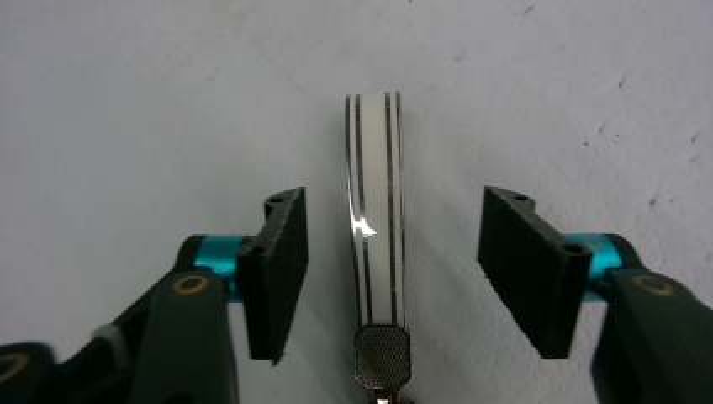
* **the foam-covered tabletop seen at 126,101 camera range:** 14.3 cm
* **closest between the knurled metal collar seen at 380,349 and the point at 557,251:** the point at 557,251
* **the point at 64,293 depth value:** 12.7 cm
* **estimated 3D distance, the knurled metal collar seen at 380,349 to the striped handle seen at 375,209:** 4.0 cm
